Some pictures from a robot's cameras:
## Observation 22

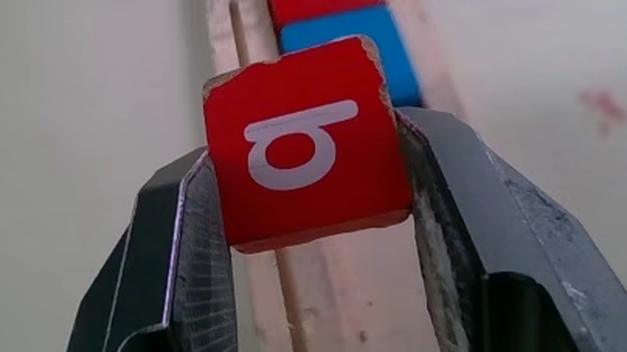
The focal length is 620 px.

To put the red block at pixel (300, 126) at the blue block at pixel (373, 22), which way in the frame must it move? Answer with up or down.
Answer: up
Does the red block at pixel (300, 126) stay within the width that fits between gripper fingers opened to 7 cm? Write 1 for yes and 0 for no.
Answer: 1
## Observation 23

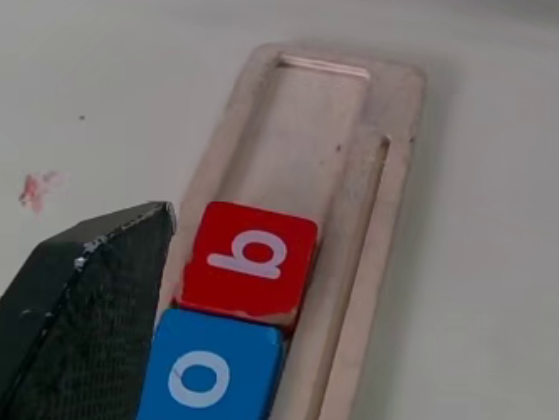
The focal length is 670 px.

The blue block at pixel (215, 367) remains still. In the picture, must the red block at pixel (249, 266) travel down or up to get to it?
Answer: down
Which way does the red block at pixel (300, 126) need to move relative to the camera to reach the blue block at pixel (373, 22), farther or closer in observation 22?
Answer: farther
